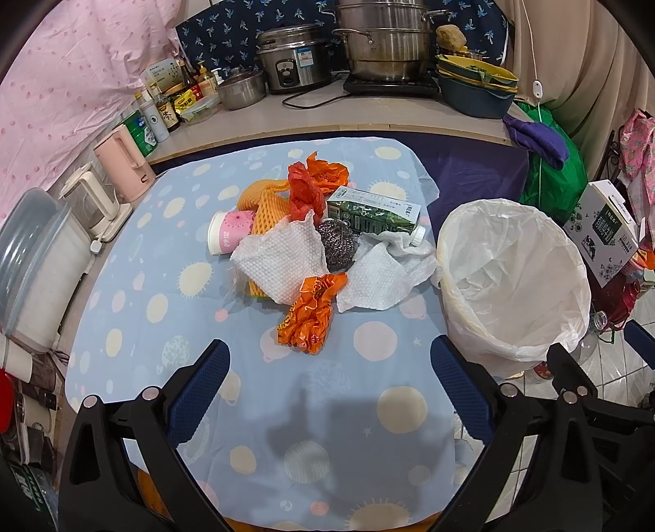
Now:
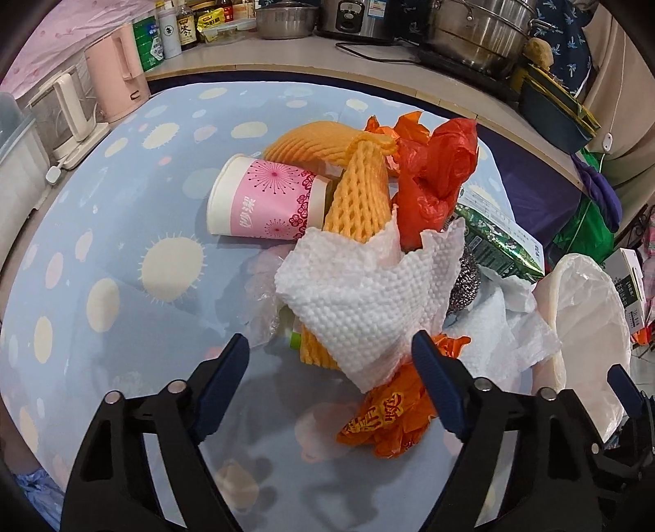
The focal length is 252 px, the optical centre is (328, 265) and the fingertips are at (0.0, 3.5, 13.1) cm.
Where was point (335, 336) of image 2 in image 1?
[254, 273]
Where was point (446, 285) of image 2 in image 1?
[316, 245]
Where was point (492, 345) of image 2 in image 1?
[386, 281]
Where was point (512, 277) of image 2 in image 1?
[384, 232]
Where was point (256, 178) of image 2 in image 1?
[228, 221]
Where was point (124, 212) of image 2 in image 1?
[162, 257]
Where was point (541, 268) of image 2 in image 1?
[411, 220]
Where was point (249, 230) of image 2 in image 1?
[229, 247]
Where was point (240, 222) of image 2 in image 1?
[224, 244]
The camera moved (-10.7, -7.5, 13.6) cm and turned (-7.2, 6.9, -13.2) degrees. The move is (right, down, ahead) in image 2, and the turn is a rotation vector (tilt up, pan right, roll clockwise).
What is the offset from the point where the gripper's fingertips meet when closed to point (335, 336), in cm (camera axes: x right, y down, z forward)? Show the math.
Same point in image 1: (254, 273)
Lens distortion: small
Corrected for the turn = (254, 273) rotated by (7.2, -6.9, 13.2) degrees = (223, 219)
Shift in y = 219 - 336 = -117 px
Pixels from centre = 219 - 265 = -46 px
Depth = (focal length × move down - pixels from centre × move ahead) / shift = (252 × (-7.5) - (-46) × 13.6) / (-117) = (-1890 - (-625.6)) / (-117) = -1264.4 / (-117) = 10.8 cm
Right of the camera = (x - centre x) × depth / focal length = (335 - 328) × 10.8 / 252 = 0.3 cm
Down from the camera = (y - centre y) × depth / focal length = (336 - 265) × 10.8 / 252 = 3.0 cm
From the fingertips = (right, down, depth) - fingertips = (0.3, 3.0, 10.8) - (0.0, 3.5, 13.1) = (0.3, -0.5, -2.3) cm
Between the fingers? yes
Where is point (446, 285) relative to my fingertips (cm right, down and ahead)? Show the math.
Same point in image 1: (316, 245)
Lens distortion: small
Corrected for the turn = (316, 245) rotated by (7.2, -6.9, 13.2) degrees = (294, 207)
Shift in x = 294 - 446 = -152 px
Pixels from centre = 294 - 328 = -34 px
Depth = (focal length × move right - pixels from centre × move ahead) / shift = (252 × (-10.7) - (-34) × 13.6) / (-152) = (-2696.4 - (-462.4)) / (-152) = -2234 / (-152) = 14.7 cm
Right of the camera ≈ 7.5 cm
Down from the camera ≈ 1.3 cm
From the fingertips = (right, down, depth) - fingertips = (7.5, 1.3, 14.7) - (0.0, 3.5, 13.1) = (7.5, -2.2, 1.6) cm
Between the fingers? no
